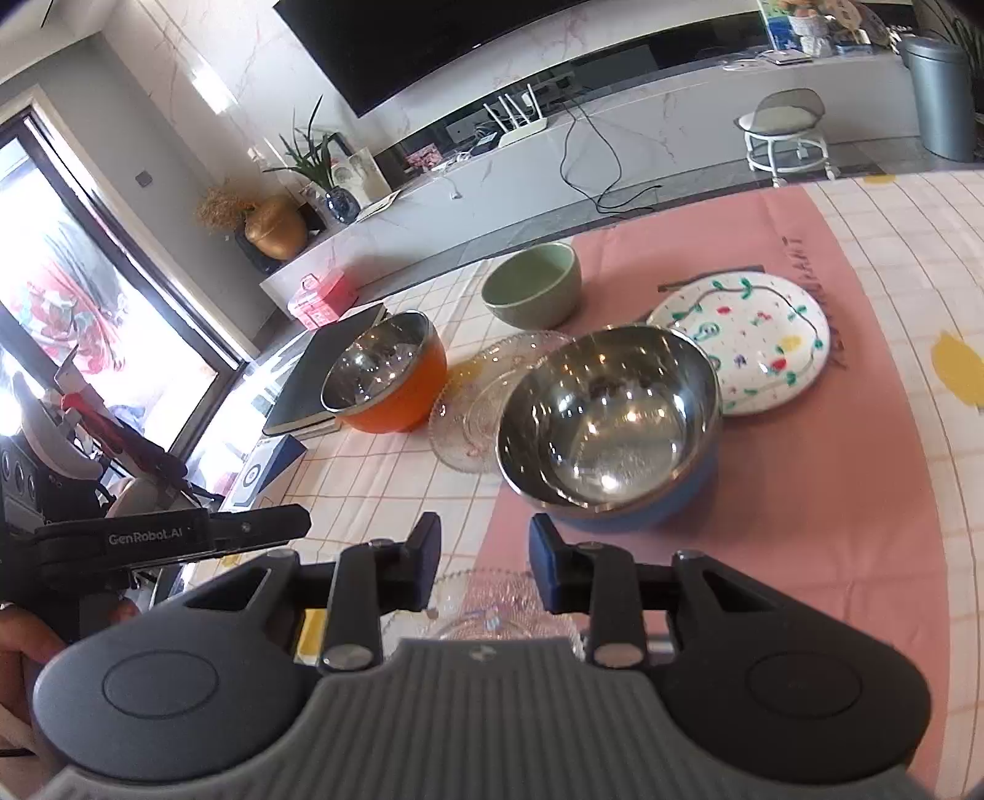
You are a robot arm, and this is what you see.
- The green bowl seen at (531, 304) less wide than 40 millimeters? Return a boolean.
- False
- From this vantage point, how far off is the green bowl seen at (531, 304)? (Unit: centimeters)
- Approx. 38.1 centimeters.
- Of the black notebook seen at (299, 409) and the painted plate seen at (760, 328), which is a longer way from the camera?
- The black notebook.
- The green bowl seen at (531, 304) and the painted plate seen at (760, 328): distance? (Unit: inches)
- Approx. 7.4 inches.
